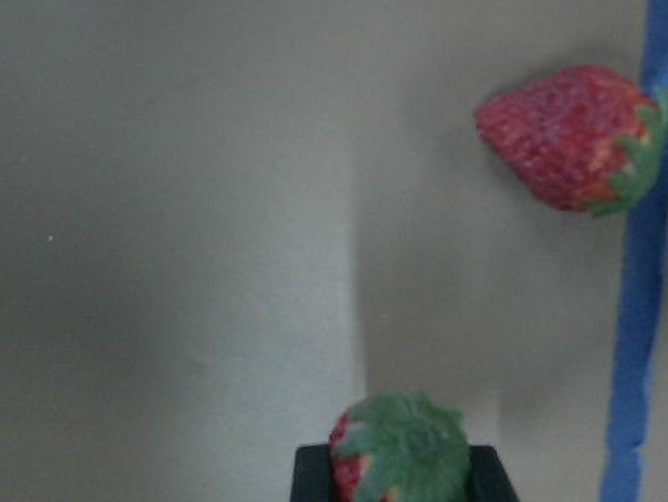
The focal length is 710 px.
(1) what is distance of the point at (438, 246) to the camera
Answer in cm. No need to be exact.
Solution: 17 centimetres.
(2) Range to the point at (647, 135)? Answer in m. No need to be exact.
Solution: 0.14 metres.
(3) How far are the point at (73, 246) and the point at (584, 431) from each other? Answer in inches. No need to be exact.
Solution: 5 inches.
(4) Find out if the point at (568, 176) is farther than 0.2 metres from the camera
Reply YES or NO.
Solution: NO.
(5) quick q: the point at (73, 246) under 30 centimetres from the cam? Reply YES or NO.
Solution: YES.
